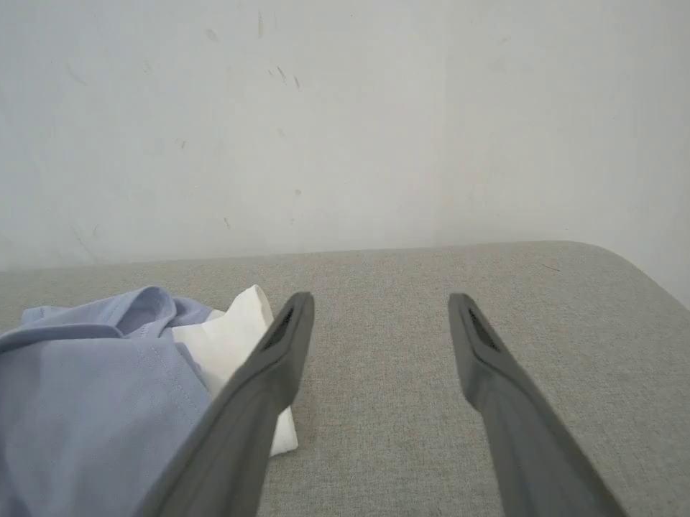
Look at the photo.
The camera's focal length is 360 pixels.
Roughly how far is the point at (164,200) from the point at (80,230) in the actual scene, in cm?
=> 17 cm
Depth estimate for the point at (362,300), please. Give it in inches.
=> 14 in
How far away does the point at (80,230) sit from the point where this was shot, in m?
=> 0.63 m
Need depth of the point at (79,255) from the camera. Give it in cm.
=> 66 cm
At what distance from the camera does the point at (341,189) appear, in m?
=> 0.55 m
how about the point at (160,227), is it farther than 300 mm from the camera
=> yes
